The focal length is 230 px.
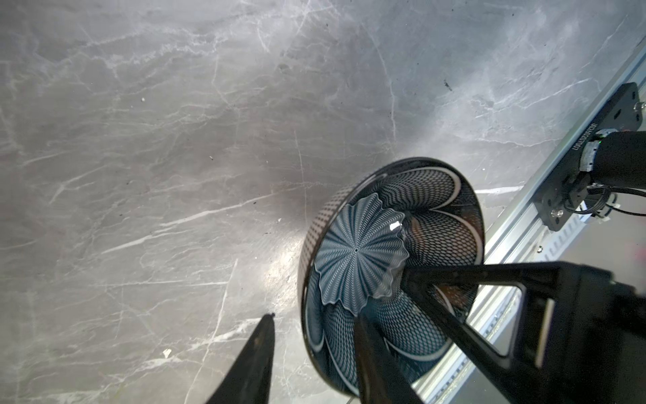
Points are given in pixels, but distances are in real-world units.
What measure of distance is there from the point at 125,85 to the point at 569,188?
1.581 feet

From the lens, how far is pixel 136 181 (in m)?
0.157

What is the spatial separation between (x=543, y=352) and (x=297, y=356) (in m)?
0.195

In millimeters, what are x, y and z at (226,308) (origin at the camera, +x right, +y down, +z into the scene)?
(-77, 88, 194)

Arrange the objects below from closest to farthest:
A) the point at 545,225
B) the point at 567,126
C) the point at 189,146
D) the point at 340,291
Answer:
the point at 340,291 → the point at 189,146 → the point at 567,126 → the point at 545,225

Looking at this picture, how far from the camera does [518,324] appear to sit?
0.105 m

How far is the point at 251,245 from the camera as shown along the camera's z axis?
7.49 inches

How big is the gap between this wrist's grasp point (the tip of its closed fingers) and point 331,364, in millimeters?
29

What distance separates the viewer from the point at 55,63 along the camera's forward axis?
0.134 m

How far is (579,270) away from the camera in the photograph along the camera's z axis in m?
0.093

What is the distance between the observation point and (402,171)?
11.1 centimetres

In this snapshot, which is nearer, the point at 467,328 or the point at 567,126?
the point at 467,328

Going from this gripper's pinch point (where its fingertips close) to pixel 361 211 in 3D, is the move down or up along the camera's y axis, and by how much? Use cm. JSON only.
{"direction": "up", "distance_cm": 4.3}

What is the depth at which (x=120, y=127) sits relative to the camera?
0.488 ft

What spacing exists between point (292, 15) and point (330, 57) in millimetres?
38

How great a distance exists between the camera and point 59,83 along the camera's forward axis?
5.35 inches

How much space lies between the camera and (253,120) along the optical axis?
17.2cm

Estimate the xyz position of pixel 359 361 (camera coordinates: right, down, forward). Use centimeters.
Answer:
(1.8, 6.2, 9.2)

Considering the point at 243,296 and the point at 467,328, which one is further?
the point at 243,296

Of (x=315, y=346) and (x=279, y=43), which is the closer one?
(x=315, y=346)

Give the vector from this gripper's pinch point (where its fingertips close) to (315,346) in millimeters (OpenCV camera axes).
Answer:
(-1, 13, 9)

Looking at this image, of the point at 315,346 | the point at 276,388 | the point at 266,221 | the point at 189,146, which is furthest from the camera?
the point at 276,388

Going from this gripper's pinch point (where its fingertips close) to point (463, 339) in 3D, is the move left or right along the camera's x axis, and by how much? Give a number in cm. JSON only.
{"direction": "right", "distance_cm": 7.7}

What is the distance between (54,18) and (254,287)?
208mm

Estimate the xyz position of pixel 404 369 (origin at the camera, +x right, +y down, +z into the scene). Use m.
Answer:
(0.050, 0.089, 0.126)

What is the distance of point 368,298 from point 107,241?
7.26 inches

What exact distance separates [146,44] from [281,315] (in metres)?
0.219
